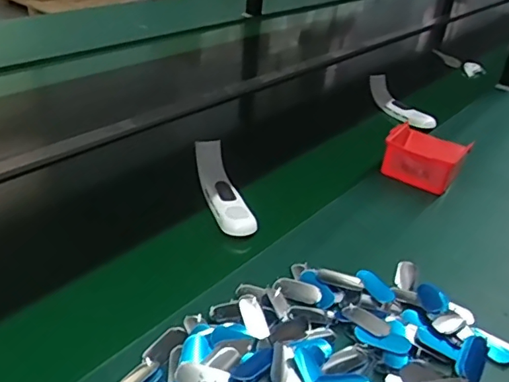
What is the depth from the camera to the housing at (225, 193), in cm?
78.1
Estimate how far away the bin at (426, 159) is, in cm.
91.1
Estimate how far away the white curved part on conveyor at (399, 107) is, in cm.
116.8
